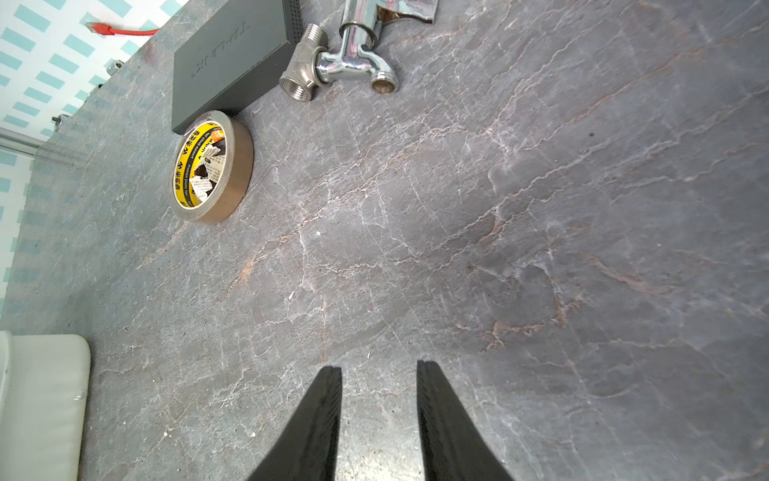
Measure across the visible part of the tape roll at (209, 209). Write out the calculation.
True span ≈ 9.5 cm
Edges: (197, 221), (227, 116)
Span in pixels = √((227 - 197)² + (221 - 116)²) = 109 px
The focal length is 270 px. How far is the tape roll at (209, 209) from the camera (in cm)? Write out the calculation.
Distance = focal length · true span / span in pixels = 270 · 9.5 / 109 = 23.5 cm
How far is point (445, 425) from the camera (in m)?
0.070
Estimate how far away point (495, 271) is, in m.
0.145
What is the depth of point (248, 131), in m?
0.259
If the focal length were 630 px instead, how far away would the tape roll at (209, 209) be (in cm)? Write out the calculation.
Distance = focal length · true span / span in pixels = 630 · 9.5 / 109 = 54.9 cm
